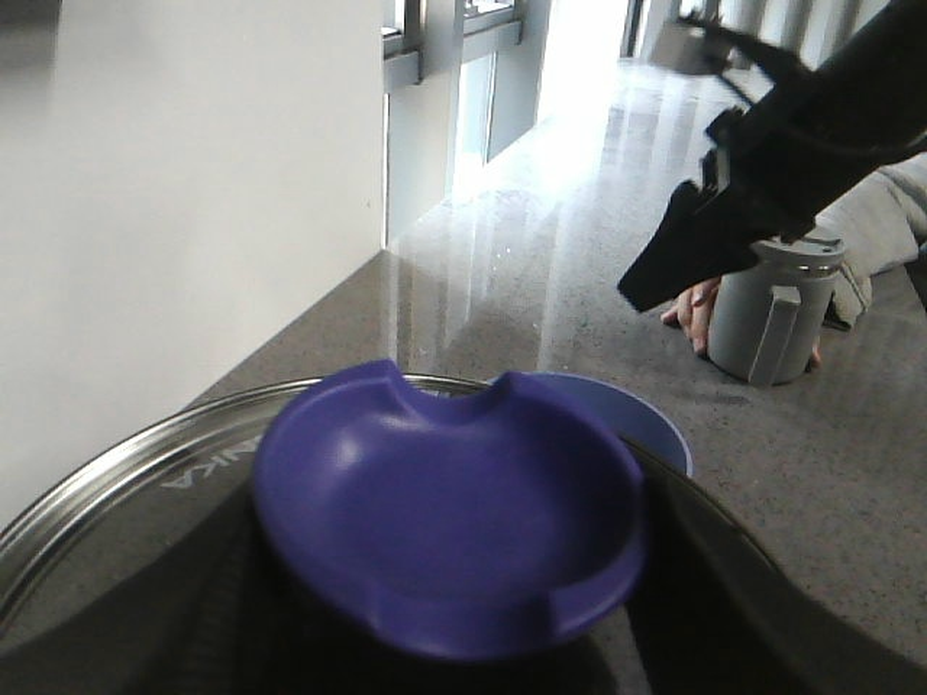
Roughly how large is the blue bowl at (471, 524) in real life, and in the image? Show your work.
Real size ≈ 5.6 cm
Edges: (254, 497), (644, 528)
Apparent size = √((644 - 254)² + (528 - 497)²) = 391 px
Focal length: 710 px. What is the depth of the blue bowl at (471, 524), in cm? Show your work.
Depth = focal length · real size / apparent size = 710 · 5.6 / 391 = 10.2 cm
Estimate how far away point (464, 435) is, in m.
0.123
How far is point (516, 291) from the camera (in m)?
0.749
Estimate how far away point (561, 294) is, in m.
0.750
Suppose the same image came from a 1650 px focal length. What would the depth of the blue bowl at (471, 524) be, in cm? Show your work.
Depth = focal length · real size / apparent size = 1650 · 5.6 / 391 = 23.6 cm
